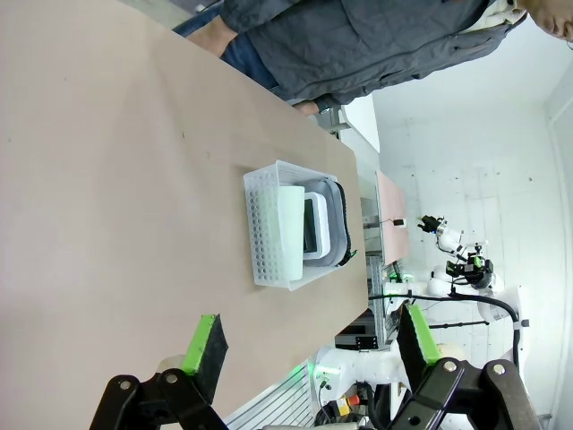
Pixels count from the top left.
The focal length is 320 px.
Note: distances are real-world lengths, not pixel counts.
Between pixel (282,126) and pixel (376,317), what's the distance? Looks like 1602mm.
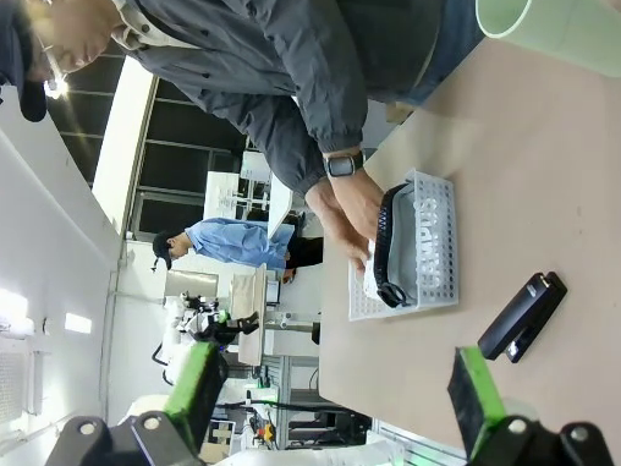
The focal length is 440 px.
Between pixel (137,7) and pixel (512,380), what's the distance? Looks like 809mm.
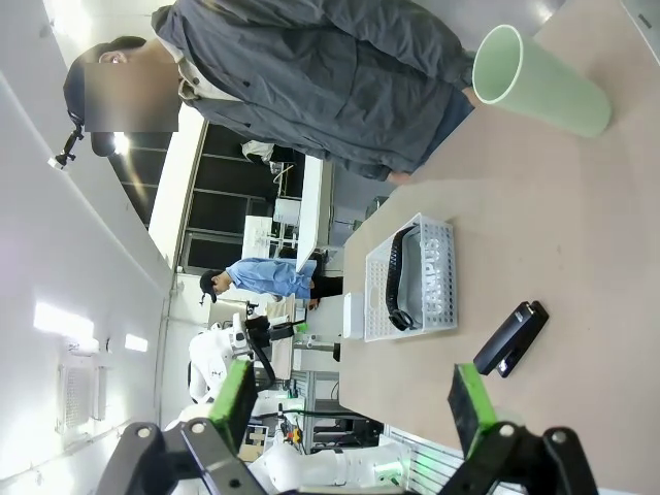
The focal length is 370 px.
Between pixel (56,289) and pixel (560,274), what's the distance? Looks like 3063mm.
